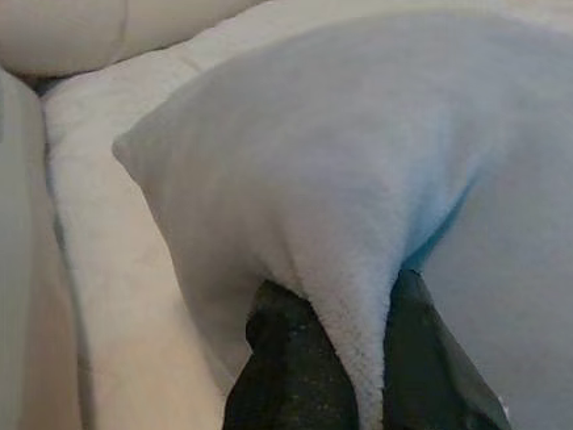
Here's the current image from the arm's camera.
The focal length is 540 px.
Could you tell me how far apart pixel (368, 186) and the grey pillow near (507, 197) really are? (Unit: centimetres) about 4.4 cm
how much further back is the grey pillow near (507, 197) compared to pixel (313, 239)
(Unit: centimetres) about 3.5 cm
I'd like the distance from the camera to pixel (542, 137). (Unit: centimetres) about 12.4 cm
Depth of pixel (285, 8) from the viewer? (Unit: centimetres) about 97.7 cm
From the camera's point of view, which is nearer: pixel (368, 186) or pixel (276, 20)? pixel (368, 186)
